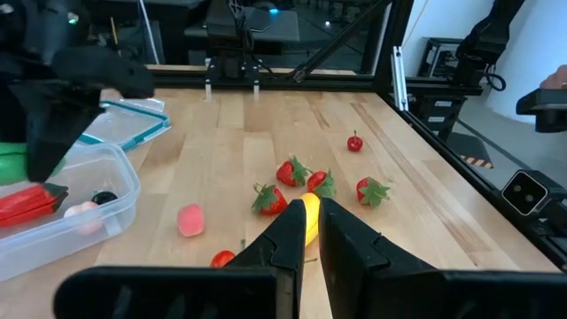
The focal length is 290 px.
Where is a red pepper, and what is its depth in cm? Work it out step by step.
Pixel: (32, 203)
Edge pixels: (27, 189), (37, 217)
Apparent size = √((37 − 27)² + (217 − 189)²) = 30 px
True size ≈ 3.1 cm
Depth = focal length × true size / apparent size = 290 × 3.1 / 30 = 30.0 cm
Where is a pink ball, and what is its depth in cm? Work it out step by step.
Pixel: (190, 215)
Edge pixels: (185, 206), (195, 235)
Apparent size = √((195 − 185)² + (235 − 206)²) = 31 px
True size ≈ 3.1 cm
Depth = focal length × true size / apparent size = 290 × 3.1 / 31 = 29.0 cm
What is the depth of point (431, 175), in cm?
42.9
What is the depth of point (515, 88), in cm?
255.9
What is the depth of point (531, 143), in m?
2.301
